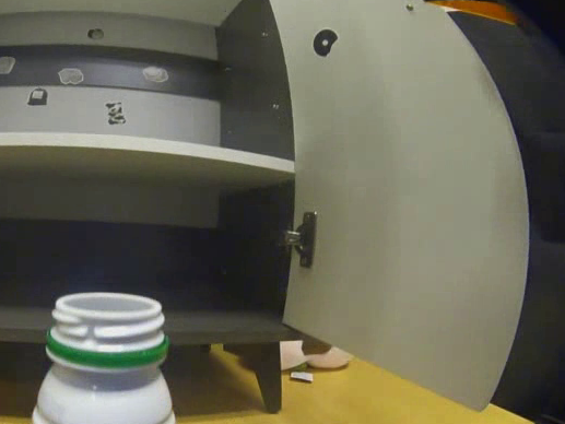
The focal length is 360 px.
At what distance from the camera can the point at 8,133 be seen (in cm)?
24.7

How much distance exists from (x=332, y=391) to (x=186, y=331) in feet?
1.019

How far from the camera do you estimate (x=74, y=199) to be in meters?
0.484

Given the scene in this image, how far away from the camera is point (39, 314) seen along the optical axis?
28.2 cm

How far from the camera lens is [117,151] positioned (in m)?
0.312

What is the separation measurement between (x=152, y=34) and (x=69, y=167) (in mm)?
430

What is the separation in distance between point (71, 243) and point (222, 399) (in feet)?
1.189

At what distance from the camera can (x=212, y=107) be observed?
25.91 inches

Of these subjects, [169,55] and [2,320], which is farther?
[169,55]

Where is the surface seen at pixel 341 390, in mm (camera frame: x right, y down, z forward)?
(123, 305, 502)

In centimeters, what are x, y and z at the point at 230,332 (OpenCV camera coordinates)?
(-5.0, 14.2, 34.4)

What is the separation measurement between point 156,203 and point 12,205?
24.1cm

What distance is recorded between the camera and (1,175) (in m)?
0.365

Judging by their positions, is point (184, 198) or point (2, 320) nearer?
point (2, 320)

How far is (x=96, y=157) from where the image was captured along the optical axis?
0.331 metres

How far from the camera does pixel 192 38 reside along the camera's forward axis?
65.6 cm

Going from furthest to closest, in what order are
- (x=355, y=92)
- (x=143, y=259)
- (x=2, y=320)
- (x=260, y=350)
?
(x=143, y=259) → (x=260, y=350) → (x=355, y=92) → (x=2, y=320)
